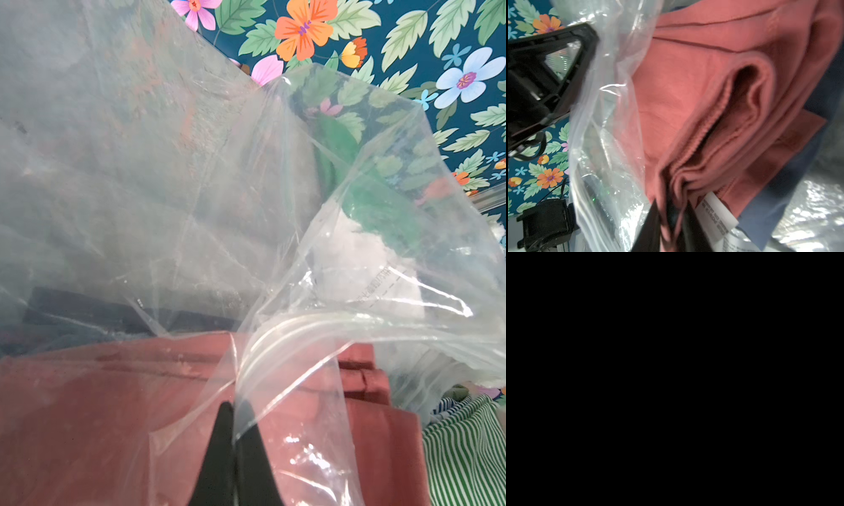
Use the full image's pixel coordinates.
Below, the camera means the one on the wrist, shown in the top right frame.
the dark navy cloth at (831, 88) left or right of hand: right
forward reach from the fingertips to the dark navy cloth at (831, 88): 0.9 in
